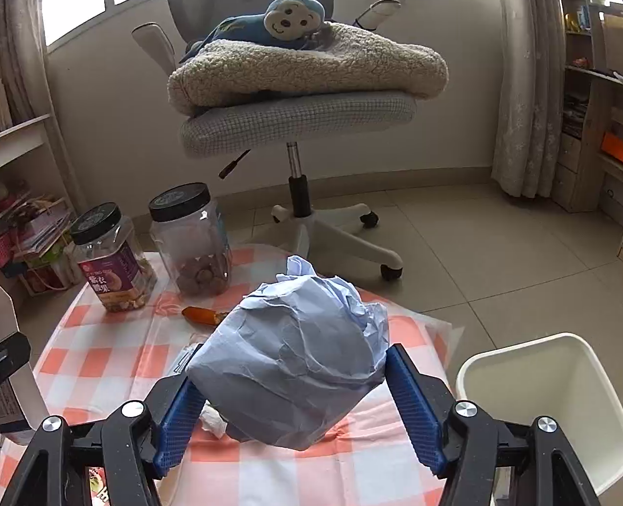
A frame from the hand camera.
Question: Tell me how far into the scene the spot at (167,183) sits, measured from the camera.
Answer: About 122.3 centimetres

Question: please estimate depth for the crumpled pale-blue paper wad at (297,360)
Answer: About 9.1 centimetres

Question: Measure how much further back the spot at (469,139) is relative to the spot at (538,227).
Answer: About 26.2 centimetres

